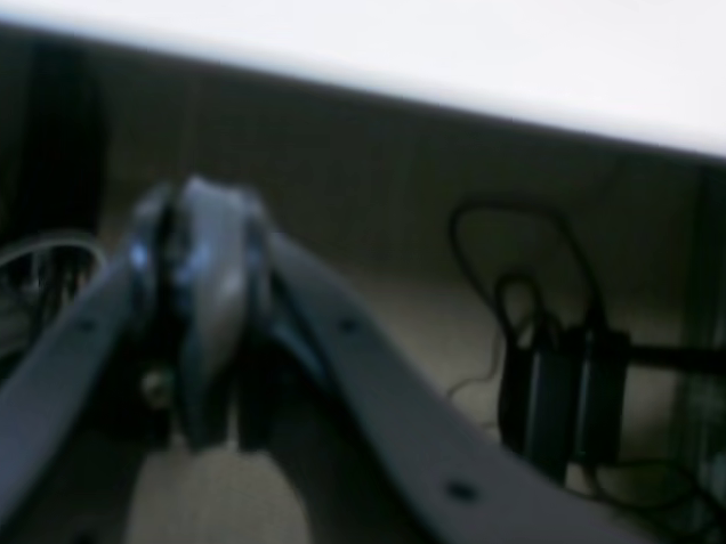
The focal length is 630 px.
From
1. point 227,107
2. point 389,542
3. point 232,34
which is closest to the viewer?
point 389,542

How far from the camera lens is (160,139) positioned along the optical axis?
813 millimetres

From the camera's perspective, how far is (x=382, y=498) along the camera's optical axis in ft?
0.213

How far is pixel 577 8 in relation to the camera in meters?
0.202

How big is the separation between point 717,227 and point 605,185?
197 millimetres

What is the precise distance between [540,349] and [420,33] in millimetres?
804

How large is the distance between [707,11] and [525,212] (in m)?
0.786

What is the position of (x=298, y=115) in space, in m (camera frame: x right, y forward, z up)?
(-0.093, 0.879, 0.218)

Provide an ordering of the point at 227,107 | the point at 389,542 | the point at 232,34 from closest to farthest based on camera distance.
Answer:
the point at 389,542 → the point at 232,34 → the point at 227,107

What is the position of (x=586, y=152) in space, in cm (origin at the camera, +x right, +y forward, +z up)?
(31.8, 102.5, 17.7)

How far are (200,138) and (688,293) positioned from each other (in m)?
0.772

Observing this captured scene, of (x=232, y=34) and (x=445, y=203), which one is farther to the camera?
(x=445, y=203)

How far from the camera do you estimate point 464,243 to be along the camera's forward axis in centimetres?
96.1

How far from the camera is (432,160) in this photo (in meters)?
0.943

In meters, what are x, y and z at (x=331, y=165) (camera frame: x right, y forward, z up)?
(-0.048, 0.894, 0.149)

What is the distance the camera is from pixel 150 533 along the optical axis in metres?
0.831

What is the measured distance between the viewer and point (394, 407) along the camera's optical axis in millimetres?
71

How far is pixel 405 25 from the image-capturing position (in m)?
0.185

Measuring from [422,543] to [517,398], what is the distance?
36.44 inches

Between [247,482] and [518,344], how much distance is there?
43.7 centimetres

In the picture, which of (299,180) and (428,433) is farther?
(299,180)

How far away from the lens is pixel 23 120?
0.751 m

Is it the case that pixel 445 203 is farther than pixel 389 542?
Yes
